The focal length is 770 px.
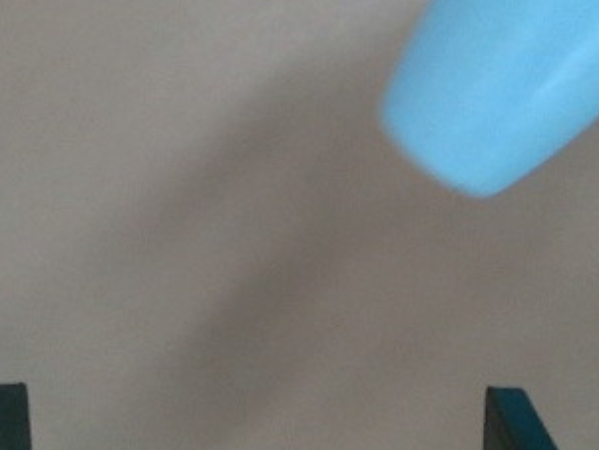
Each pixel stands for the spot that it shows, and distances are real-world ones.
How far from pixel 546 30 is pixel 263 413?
46.0 centimetres

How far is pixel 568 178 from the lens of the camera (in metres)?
0.730

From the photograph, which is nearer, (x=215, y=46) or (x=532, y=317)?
(x=215, y=46)

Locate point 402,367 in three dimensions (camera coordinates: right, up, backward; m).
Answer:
(0.091, -0.124, -0.694)

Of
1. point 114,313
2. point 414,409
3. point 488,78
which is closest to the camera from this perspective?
point 488,78

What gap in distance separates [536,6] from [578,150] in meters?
0.475

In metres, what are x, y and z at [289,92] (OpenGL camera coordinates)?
(-0.009, 0.119, -0.682)

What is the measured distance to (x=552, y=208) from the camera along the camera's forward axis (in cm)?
72.6

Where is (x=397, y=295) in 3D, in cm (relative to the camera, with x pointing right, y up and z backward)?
(8.7, -6.1, -69.5)

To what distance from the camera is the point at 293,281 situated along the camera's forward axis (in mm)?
678

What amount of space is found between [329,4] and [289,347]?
12.11 inches

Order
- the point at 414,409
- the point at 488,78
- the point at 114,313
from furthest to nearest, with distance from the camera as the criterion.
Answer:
the point at 414,409
the point at 114,313
the point at 488,78

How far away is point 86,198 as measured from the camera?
0.647 meters

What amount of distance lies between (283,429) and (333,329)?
93 millimetres

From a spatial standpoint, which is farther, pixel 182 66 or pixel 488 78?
pixel 182 66

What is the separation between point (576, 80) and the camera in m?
0.302

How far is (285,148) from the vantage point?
0.680 m

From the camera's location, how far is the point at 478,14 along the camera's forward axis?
0.307m

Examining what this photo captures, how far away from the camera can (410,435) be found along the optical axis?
2.277 feet

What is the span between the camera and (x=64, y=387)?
2.102ft

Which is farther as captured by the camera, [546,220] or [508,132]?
[546,220]

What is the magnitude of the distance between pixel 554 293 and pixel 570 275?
0.023m

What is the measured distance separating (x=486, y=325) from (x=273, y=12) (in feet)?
1.122
